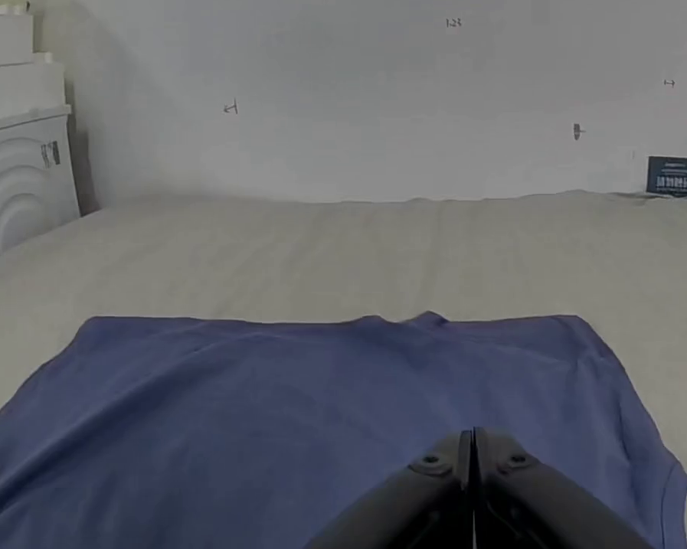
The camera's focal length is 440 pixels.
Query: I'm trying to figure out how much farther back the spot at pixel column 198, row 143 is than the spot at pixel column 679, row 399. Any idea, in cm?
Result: 98.1
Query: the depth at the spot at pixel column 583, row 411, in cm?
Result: 31.6
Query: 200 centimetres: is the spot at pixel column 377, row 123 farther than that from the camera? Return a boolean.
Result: False
